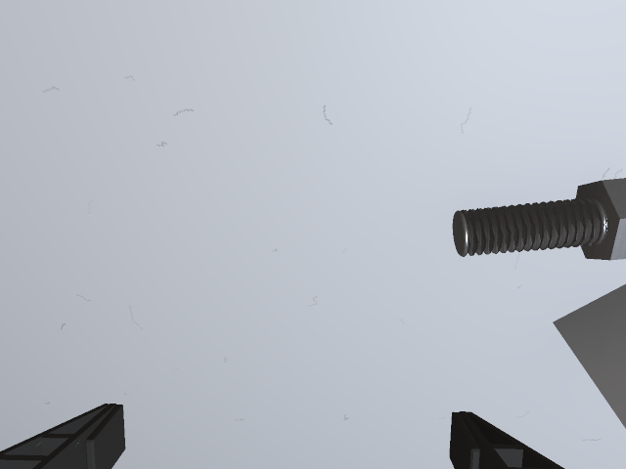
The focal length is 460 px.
the bolt at (550, 224) vertical alignment error from the gripper's centerline, hand camera: up: 6.1 cm
gap fingertips pixel (65, 180): 11.1 cm
left/right shift for the bolt at (550, 224): right: 8.2 cm
